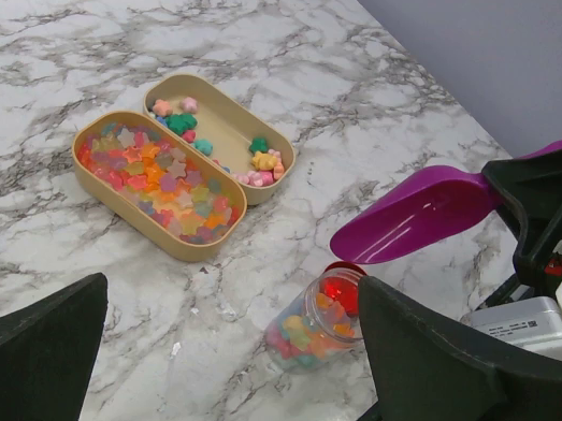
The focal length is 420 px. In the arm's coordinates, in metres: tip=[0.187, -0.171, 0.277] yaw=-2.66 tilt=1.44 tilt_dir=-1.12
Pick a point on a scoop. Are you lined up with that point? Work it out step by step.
Scoop: pixel (438, 202)
Spot straight below the gripper: (158, 410)
Offset right in the image ≈ 0.178 m
Offset up in the image ≈ 0.126 m
Image right, in the arm's axes = (cos(yaw), sin(yaw)) = (cos(-2.66), sin(-2.66)) = (-0.886, -0.463)
Image up, in the arm's axes = (-sin(yaw), cos(yaw)) = (0.463, -0.886)
Move = offset right · image right + offset up · image up = 0.178 · (-0.886, -0.463) + 0.126 · (0.463, -0.886) = (-0.099, -0.194) m
Goal = tip + move = (0.187, -0.171) + (-0.099, -0.194) = (0.088, -0.365) m
Distance to move = √((-0.099)² + (-0.194)²) = 0.218 m
Lined up (within 0.02 m)? 0.218 ≥ 0.02, so no
